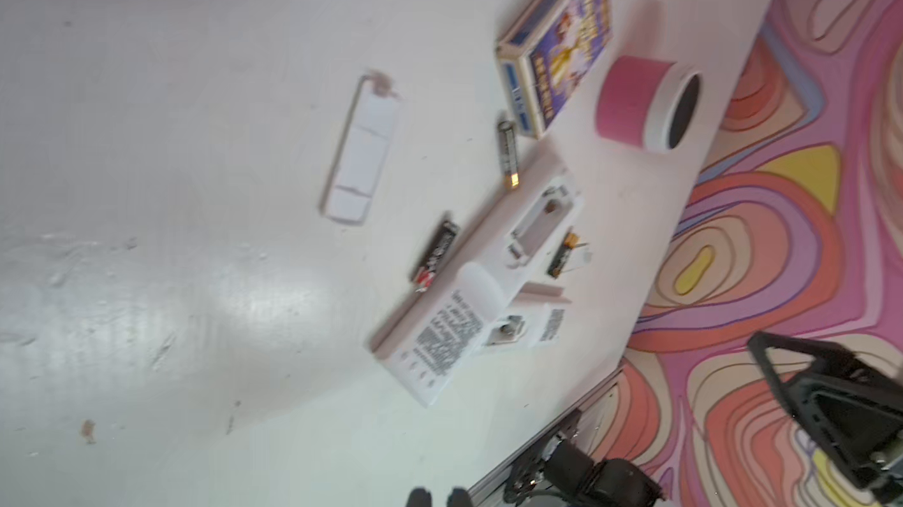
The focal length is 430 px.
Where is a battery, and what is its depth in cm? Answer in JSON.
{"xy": [447, 232], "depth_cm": 25.7}
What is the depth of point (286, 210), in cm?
17.9
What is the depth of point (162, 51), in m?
0.13
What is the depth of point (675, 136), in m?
0.33
